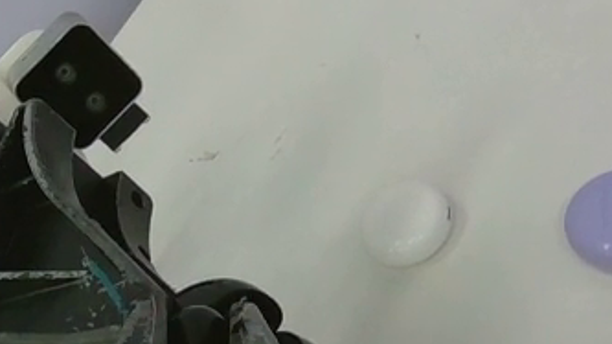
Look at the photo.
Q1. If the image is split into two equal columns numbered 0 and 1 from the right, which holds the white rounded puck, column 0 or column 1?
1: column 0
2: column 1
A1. 1

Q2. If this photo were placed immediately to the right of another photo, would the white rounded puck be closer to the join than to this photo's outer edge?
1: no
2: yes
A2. 1

